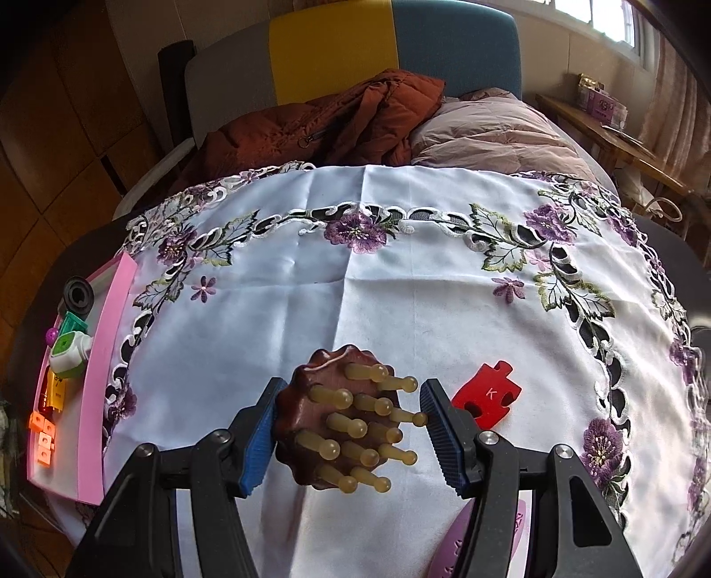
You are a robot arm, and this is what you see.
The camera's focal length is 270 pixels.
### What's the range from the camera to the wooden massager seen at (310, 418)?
Roughly 9.1cm.

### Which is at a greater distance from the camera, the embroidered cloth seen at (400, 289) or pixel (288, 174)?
Pixel (288, 174).

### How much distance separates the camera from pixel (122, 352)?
Roughly 20.8cm.

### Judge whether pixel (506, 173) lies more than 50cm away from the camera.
No.

